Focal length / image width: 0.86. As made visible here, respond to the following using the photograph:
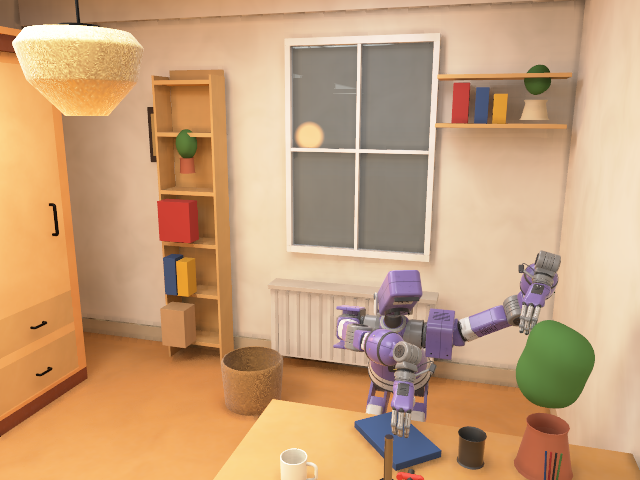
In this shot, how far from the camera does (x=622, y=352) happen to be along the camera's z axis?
206.5 centimetres

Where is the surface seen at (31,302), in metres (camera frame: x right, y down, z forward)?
(-1.854, 0.402, 3.537)

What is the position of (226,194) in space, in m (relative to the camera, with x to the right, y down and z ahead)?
(-0.718, -0.349, 4.226)

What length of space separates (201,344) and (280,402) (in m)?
2.326

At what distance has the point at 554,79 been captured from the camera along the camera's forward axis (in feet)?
11.553

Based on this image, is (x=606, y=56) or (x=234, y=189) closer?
(x=606, y=56)

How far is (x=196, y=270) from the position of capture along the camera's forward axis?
4.488 m

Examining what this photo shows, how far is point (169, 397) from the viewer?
3.839m

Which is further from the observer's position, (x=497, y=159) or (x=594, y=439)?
(x=497, y=159)

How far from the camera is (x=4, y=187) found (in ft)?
10.751

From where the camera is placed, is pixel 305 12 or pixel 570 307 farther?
pixel 305 12

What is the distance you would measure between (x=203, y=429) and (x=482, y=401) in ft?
6.190

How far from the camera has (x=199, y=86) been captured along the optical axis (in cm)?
413.8

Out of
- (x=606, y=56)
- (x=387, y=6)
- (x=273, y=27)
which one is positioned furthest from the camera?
(x=273, y=27)

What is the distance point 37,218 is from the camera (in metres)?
3.540

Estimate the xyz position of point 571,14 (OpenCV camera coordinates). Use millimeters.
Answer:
(1562, -1401, 3418)

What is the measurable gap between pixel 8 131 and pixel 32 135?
0.606ft

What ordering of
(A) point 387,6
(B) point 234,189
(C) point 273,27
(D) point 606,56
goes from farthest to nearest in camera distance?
(B) point 234,189 > (C) point 273,27 > (A) point 387,6 > (D) point 606,56

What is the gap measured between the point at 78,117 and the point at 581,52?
3799mm

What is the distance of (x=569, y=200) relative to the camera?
136.58 inches

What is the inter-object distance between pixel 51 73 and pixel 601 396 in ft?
8.724

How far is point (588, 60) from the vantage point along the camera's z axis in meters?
3.146

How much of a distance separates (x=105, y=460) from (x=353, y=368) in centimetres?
189.3
